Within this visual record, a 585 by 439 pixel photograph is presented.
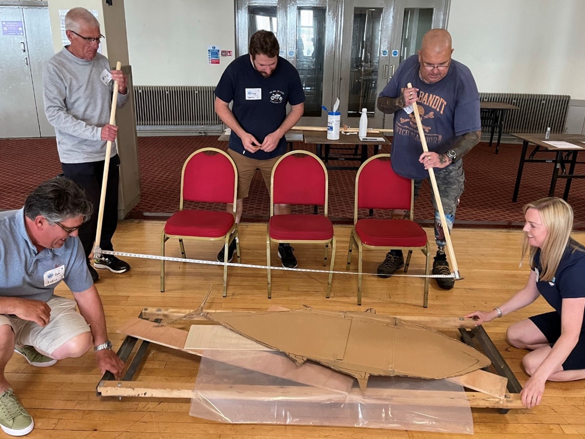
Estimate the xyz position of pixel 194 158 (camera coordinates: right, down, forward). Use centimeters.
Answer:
(-70, -43, 328)

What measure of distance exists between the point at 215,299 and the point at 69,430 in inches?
47.3

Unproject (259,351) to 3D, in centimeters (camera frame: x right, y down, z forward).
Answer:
(-16, 62, 220)

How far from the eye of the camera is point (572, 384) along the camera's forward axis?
2.29 m

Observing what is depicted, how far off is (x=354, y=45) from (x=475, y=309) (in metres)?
6.45

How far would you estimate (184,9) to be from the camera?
7862 mm

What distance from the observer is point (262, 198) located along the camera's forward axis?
504 cm

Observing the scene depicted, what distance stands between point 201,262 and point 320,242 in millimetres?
759

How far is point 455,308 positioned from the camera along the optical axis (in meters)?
2.97

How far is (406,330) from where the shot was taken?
2320 millimetres

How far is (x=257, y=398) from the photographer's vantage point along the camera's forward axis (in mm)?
1934

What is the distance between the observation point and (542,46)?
797cm

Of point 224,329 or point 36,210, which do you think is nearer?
point 36,210

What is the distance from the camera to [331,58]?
8.30 meters

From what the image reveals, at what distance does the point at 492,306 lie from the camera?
3007 mm

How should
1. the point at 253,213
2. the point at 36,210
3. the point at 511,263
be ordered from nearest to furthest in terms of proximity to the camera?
the point at 36,210
the point at 511,263
the point at 253,213

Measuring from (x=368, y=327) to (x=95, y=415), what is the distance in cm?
131

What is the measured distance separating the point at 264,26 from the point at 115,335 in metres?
6.94

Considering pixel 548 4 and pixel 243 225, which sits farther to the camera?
pixel 548 4

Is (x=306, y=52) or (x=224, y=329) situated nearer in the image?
(x=224, y=329)

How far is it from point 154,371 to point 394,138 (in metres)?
2.12

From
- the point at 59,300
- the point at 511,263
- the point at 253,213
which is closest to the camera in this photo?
the point at 59,300

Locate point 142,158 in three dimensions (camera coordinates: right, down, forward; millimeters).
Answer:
(-2155, -877, 6627)
